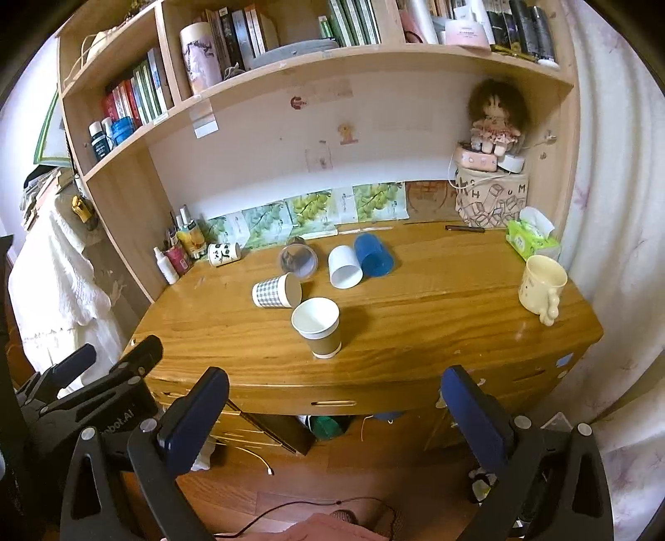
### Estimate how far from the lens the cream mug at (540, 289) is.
34.2cm

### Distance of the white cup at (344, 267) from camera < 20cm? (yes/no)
No

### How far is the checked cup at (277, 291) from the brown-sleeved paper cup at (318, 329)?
15.2cm

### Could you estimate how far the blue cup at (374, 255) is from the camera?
51.2cm

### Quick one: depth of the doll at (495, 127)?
45.1cm

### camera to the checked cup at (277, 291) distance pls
48.2cm

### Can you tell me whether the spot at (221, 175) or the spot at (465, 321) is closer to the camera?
The spot at (465, 321)

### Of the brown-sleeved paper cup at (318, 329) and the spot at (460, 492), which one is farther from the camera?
The spot at (460, 492)

